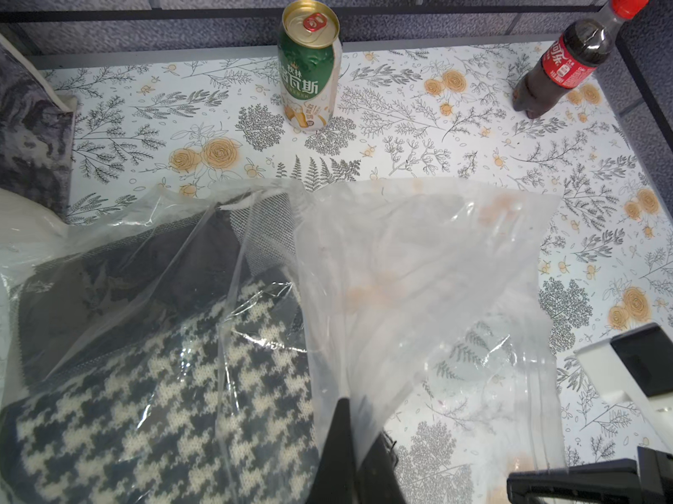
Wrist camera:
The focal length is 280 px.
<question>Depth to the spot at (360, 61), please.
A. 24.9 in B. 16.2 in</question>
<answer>B.</answer>
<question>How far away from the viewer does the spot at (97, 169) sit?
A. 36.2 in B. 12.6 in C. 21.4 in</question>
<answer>B.</answer>
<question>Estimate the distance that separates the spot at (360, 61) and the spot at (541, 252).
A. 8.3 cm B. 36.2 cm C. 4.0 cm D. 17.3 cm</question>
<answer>B.</answer>
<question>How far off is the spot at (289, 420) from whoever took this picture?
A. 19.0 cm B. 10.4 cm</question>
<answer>A.</answer>
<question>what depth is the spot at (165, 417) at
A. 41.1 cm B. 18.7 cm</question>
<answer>B.</answer>
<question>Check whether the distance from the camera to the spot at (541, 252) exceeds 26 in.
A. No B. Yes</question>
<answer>A.</answer>
